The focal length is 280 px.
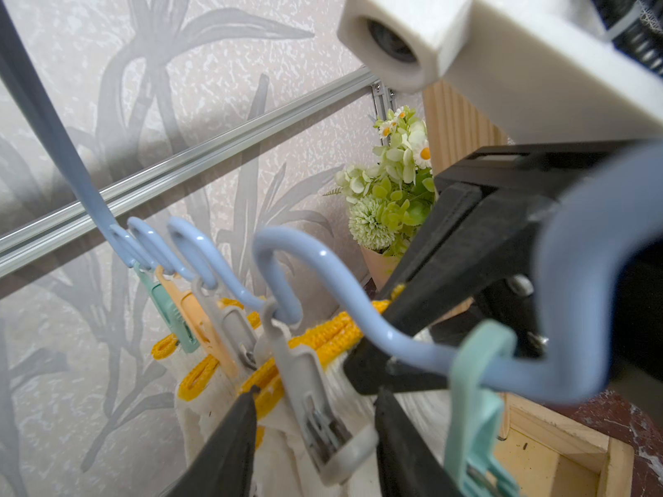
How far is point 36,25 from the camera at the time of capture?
0.850ft

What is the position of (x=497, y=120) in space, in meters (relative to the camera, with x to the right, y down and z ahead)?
(0.060, -0.044, 0.105)

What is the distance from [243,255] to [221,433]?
41.1 centimetres

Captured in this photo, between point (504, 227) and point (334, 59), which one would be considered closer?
point (504, 227)

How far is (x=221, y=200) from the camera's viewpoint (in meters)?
0.42

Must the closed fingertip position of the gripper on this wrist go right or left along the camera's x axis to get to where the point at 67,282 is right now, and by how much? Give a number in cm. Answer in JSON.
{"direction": "left", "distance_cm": 30.0}

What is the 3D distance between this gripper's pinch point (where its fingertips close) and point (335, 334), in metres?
0.02

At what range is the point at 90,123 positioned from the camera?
299mm

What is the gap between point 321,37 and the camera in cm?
51.1

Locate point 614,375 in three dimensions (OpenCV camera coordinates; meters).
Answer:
(0.083, 0.035, 0.088)

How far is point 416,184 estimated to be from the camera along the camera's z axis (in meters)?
0.31

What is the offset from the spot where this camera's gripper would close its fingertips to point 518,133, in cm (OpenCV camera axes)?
(7.4, -8.9, 1.1)

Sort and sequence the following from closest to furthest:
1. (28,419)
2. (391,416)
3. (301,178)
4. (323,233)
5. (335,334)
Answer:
1. (391,416)
2. (335,334)
3. (28,419)
4. (301,178)
5. (323,233)

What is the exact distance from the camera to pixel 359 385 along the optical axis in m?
0.10

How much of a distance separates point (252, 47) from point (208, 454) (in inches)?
19.69

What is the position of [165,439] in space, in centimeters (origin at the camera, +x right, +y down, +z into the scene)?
(-25.3, 27.0, 40.7)

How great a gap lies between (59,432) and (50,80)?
1.231ft

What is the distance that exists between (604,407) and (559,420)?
97mm

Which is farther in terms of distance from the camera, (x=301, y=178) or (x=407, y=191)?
(x=301, y=178)

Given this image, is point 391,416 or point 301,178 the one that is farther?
point 301,178

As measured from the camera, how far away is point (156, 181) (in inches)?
12.81

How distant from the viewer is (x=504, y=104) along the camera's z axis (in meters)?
0.09

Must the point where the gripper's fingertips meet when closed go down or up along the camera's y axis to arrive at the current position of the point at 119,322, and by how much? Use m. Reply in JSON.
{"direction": "down", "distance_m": 0.040}

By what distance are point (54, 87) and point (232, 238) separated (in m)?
0.26

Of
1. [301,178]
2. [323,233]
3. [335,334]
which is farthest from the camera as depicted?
[323,233]

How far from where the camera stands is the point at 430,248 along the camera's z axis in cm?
10.4

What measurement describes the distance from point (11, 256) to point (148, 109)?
208 millimetres
